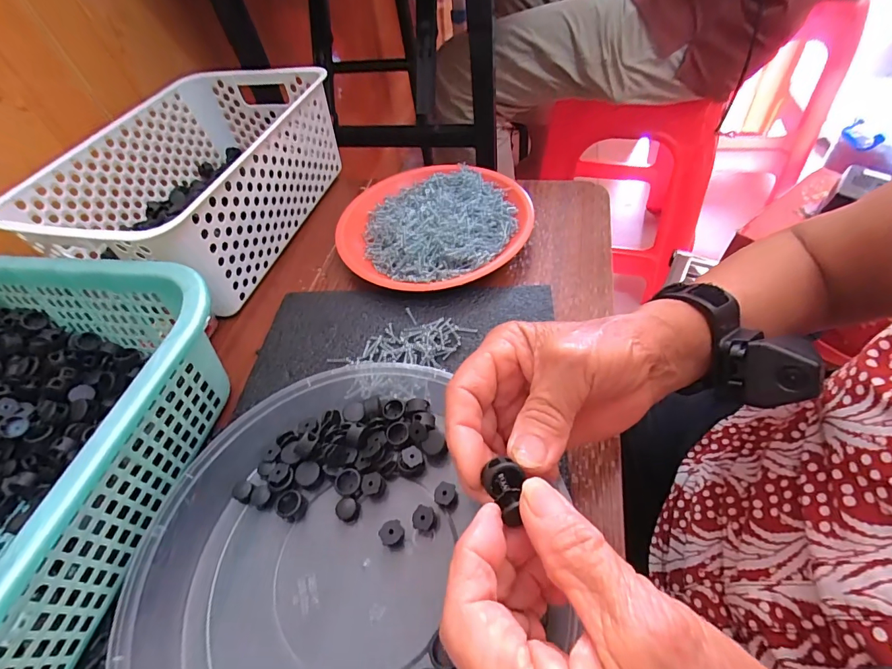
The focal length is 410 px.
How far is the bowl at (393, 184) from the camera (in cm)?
41.6
